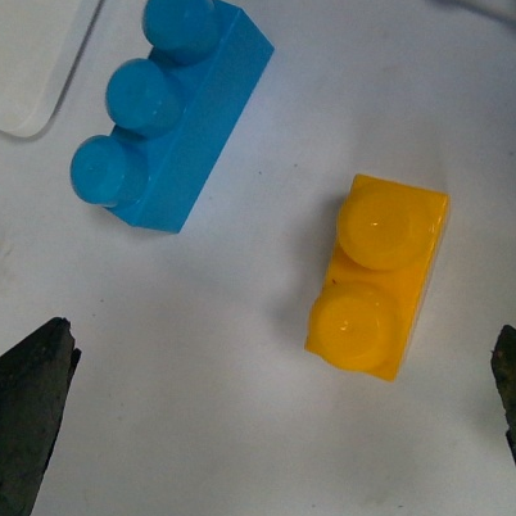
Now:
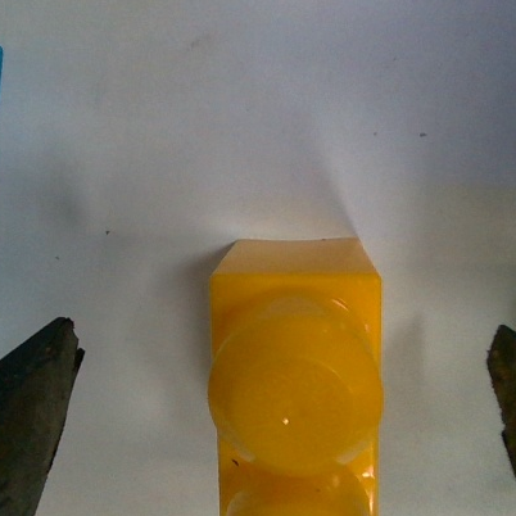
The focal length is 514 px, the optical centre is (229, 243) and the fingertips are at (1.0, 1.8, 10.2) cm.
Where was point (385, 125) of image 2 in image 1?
[488, 142]
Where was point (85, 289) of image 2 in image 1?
[269, 195]
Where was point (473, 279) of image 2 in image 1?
out of view
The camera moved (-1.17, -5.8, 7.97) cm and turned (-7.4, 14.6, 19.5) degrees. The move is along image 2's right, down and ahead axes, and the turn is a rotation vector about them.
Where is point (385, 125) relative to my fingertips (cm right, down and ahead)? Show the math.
In image 1: (488, 142)
Lens distortion: small
With the camera's turn undone = (488, 142) rotated by (7.4, -14.6, -19.5) degrees = (293, 26)
Disparity in y = 26 - 125 = -99 px
Pixels from centre = 26 - 243 = -217 px
Depth = (focal length · move down - pixels from centre · move ahead) / disparity = (514 · (-5.8) - (-217) · 7.97) / (-99) = (-2981.2 - (-1729.49)) / (-99) = -1251.71 / (-99) = 12.6 cm
Right of the camera = (x - centre x) · depth / focal length = (385 - 229) · 12.6 / 514 = 3.8 cm
Down from the camera = (y - centre y) · depth / focal length = (125 - 243) · 12.6 / 514 = -2.9 cm
Offset = (right, down, depth) - fingertips = (3.8, -2.9, 12.6) - (1.0, 1.8, 10.2) = (2.8, -4.7, 2.4) cm
Between the fingers? no
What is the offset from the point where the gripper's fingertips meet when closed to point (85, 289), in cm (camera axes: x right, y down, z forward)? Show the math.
In image 1: (269, 195)
Lens distortion: small
With the camera's turn undone = (269, 195) rotated by (7.4, -14.6, -19.5) degrees = (108, 138)
Disparity in y = 138 - 289 = -151 px
Pixels from centre = 138 - 243 = -105 px
Depth = (focal length · move down - pixels from centre · move ahead) / disparity = (514 · (-5.8) - (-105) · 7.97) / (-151) = (-2981.2 - (-836.85)) / (-151) = -2144.35 / (-151) = 14.2 cm
Right of the camera = (x - centre x) · depth / focal length = (85 - 229) · 14.2 / 514 = -4.0 cm
Down from the camera = (y - centre y) · depth / focal length = (289 - 243) · 14.2 / 514 = 1.3 cm
Offset = (right, down, depth) - fingertips = (-4.0, 1.3, 14.2) - (1.0, 1.8, 10.2) = (-5.0, -0.5, 4.0) cm
Between the fingers? no
